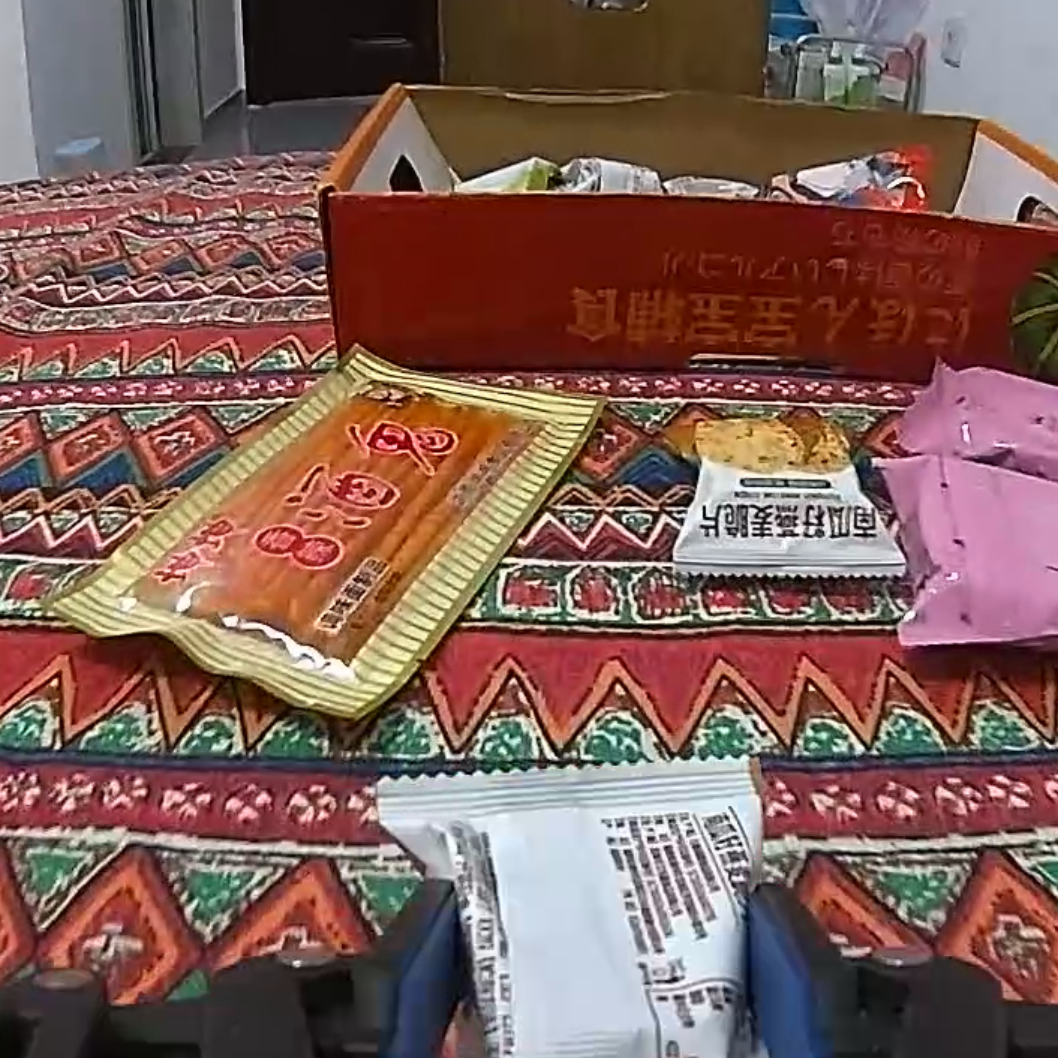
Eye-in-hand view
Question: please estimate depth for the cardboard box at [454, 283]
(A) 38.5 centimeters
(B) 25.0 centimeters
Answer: A

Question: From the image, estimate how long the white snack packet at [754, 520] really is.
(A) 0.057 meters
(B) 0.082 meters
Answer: A

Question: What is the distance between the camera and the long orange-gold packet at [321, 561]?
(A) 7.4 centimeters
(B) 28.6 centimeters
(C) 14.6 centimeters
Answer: B

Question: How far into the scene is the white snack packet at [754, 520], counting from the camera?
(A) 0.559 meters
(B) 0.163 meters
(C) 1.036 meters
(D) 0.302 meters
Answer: D

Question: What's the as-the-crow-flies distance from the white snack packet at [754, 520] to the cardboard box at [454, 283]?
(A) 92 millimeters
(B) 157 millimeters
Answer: B

